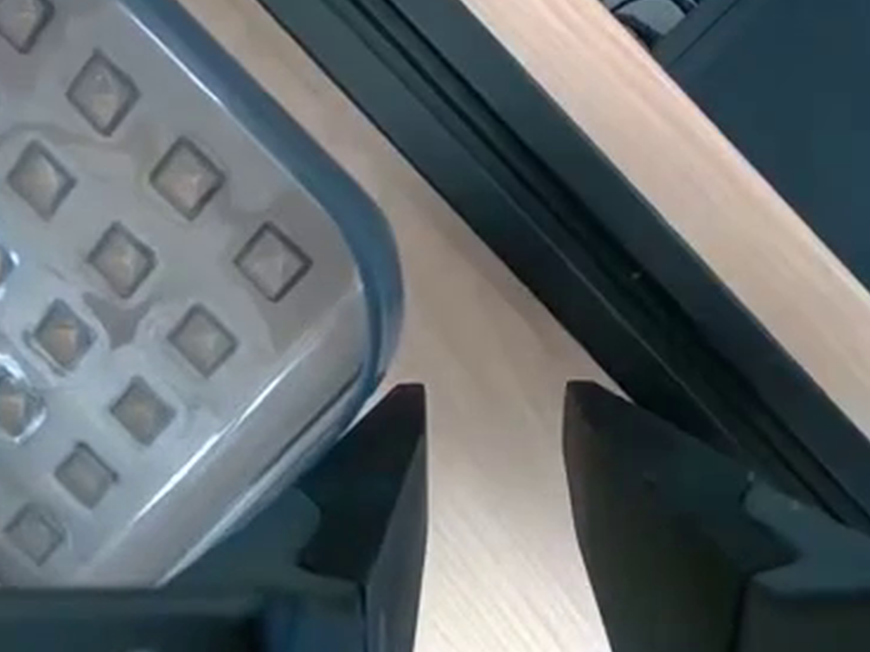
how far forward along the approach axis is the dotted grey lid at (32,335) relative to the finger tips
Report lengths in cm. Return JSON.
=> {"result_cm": 1.5}
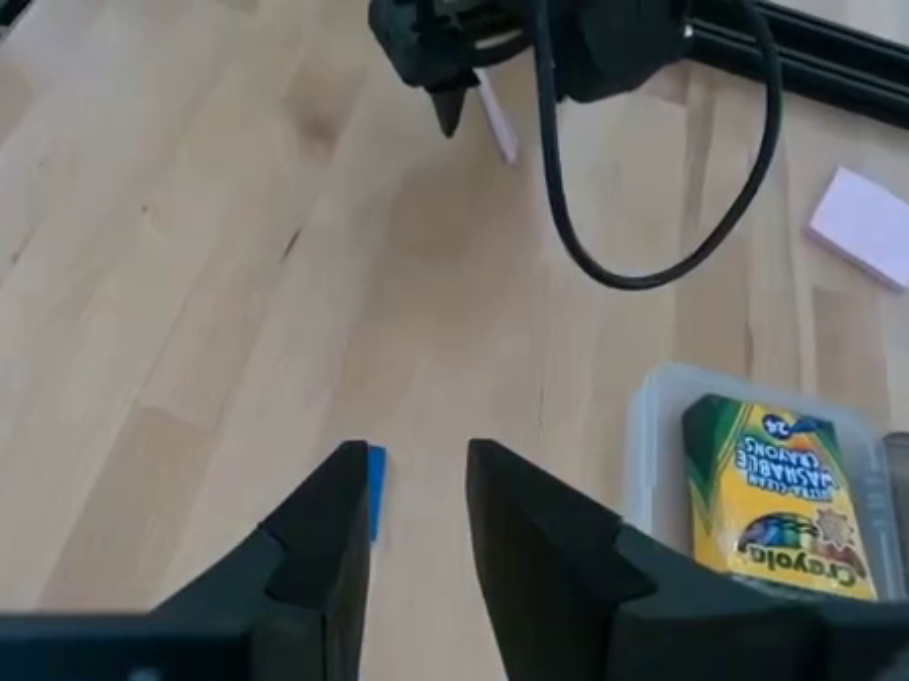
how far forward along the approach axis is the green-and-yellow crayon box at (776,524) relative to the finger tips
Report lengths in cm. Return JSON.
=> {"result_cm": 16.9}
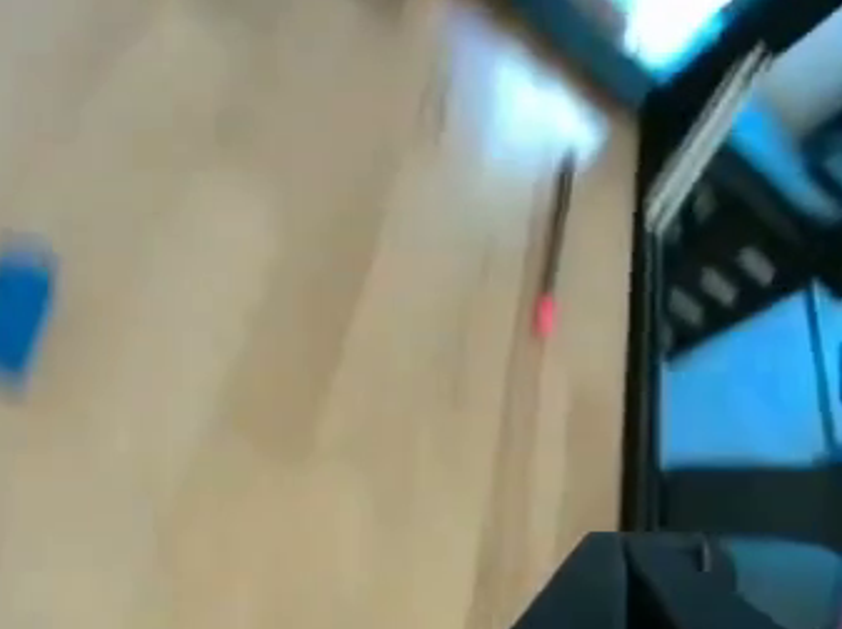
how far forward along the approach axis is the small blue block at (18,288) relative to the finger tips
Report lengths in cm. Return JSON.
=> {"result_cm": 20.6}
